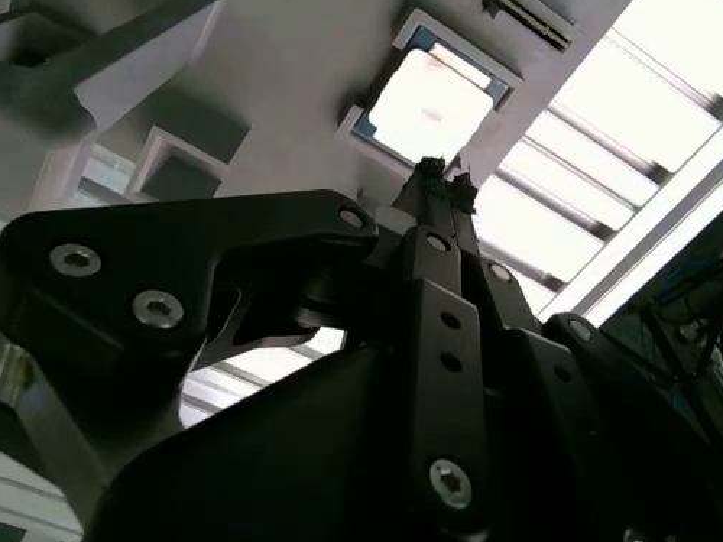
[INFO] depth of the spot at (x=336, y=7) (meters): 0.233
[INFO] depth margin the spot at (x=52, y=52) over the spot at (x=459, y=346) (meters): 0.152
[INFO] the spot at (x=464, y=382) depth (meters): 0.081
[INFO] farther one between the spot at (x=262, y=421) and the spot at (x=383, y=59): spot at (x=383, y=59)
